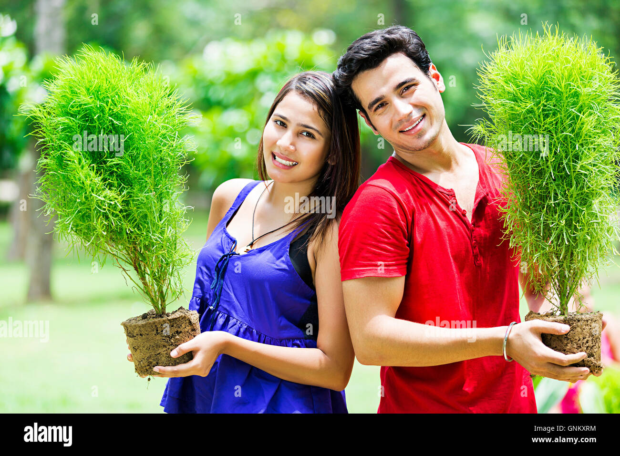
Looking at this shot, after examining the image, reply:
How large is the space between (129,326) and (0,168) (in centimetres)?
709

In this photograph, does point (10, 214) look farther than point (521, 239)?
Yes

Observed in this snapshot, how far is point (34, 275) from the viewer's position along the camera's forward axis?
899 centimetres

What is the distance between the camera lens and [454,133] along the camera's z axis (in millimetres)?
17047

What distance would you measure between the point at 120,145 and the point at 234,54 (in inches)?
247

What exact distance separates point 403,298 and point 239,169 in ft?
19.1

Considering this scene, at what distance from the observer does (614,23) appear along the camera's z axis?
12180mm

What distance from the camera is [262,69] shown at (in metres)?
7.52

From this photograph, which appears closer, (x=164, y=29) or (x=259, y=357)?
(x=259, y=357)

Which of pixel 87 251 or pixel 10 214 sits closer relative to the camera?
pixel 87 251

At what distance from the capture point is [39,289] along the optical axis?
9.07 meters

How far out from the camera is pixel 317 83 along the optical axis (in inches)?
89.7

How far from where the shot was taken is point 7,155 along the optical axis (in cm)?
765

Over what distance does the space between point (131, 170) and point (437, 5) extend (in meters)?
15.1

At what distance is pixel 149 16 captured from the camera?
20.8 m

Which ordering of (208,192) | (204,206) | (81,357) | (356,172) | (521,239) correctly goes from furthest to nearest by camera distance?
(204,206) > (208,192) > (81,357) > (356,172) > (521,239)

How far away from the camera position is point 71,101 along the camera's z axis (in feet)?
6.63

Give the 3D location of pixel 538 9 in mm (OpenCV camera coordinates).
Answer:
(5346, -5112, 12789)

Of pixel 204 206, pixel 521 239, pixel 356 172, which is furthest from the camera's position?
pixel 204 206

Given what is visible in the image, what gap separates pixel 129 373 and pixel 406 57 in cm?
577

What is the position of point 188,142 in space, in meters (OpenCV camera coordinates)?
(-0.50, -0.35, 2.27)

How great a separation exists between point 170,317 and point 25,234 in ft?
48.4

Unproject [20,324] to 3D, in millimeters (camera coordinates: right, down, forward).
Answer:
(-4341, 1447, 8180)
